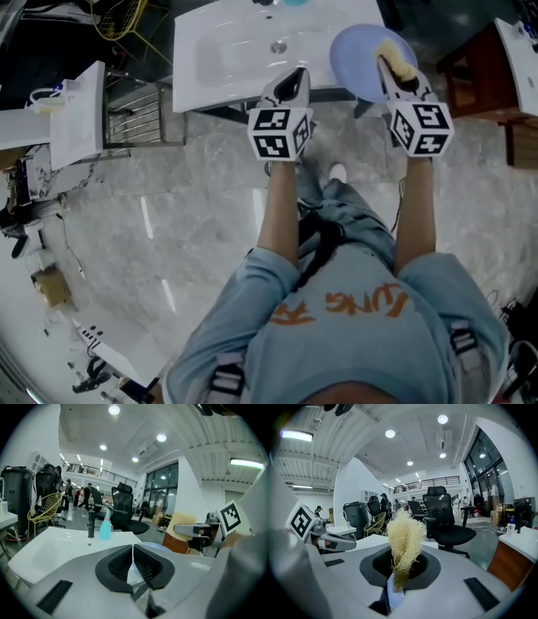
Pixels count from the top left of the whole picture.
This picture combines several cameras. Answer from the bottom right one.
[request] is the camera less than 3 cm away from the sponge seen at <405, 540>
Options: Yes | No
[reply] No
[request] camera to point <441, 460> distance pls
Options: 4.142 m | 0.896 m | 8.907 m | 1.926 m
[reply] 4.142 m
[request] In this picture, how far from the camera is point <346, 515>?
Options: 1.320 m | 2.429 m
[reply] 1.320 m
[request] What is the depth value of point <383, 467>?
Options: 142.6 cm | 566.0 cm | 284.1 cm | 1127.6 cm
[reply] 566.0 cm
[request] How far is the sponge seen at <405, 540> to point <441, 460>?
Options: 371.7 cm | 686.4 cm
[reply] 686.4 cm
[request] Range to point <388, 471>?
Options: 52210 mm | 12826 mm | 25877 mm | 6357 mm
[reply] 6357 mm
